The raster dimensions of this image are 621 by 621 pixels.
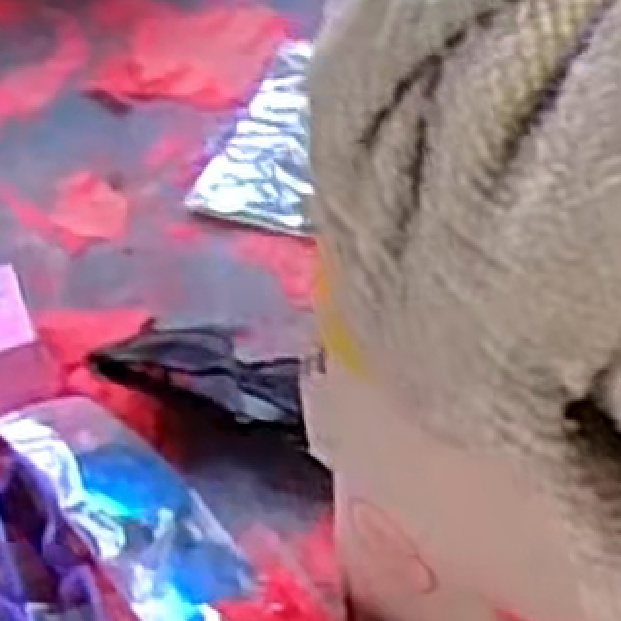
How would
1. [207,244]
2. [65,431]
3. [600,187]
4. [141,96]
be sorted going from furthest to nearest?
[141,96]
[207,244]
[65,431]
[600,187]

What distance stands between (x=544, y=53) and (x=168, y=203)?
779 millimetres

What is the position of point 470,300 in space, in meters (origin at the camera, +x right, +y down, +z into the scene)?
(0.015, -0.001, 0.143)

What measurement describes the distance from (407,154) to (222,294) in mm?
713

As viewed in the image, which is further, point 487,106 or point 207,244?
point 207,244

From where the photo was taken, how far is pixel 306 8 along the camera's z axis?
1.01 metres

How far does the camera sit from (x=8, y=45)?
1.04 m

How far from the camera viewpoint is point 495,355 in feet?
0.46

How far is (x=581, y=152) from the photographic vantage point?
0.13 m

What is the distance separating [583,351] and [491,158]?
0.80 inches

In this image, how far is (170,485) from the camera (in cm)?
75.2

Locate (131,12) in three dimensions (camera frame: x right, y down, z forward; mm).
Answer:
(-119, -199, 1033)

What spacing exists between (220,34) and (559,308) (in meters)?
0.89

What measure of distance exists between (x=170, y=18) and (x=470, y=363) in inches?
35.39

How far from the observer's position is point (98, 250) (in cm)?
89.9

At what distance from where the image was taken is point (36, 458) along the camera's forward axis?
0.74 m

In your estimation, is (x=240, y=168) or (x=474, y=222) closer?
(x=474, y=222)

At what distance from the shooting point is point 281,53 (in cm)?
98.1

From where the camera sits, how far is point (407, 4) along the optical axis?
0.487 ft

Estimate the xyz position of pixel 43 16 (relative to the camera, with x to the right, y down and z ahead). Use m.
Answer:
(-0.181, -0.200, 1.058)

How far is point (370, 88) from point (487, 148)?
17 millimetres

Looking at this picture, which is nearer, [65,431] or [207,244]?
[65,431]

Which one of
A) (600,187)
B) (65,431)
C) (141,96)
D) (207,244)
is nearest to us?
(600,187)
